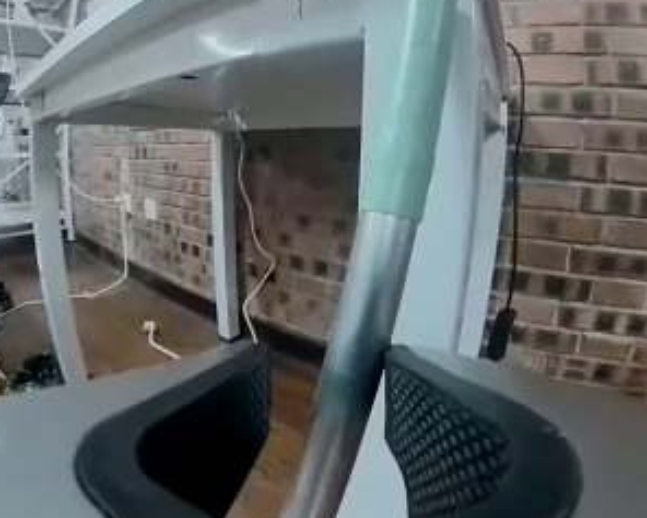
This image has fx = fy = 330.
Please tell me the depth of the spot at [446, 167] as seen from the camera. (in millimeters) around 124 mm
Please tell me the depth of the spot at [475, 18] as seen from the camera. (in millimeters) around 99 mm
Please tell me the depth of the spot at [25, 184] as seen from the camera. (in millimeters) around 2305 mm
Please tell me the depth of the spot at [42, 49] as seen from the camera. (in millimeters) around 1739 mm
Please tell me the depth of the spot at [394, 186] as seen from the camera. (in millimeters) around 93 mm
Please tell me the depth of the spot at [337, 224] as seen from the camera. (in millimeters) around 829 mm
